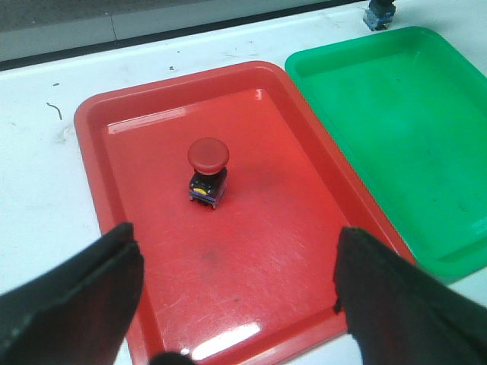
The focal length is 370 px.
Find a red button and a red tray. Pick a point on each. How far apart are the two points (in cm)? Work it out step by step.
Red button: at (208, 155), depth ≈ 33.9 cm
Red tray: at (239, 290), depth ≈ 34.6 cm
Offset in the image plane ≈ 12.8 cm
Depth offset = 34.6 − 33.9 = 0.7 cm
Total distance = √(offset in the image plane² + depth offset²) = √(12.8² + 0.7²) = 12.8 cm
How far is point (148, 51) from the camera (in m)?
0.53
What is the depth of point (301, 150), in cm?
44.8
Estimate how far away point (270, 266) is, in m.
0.36
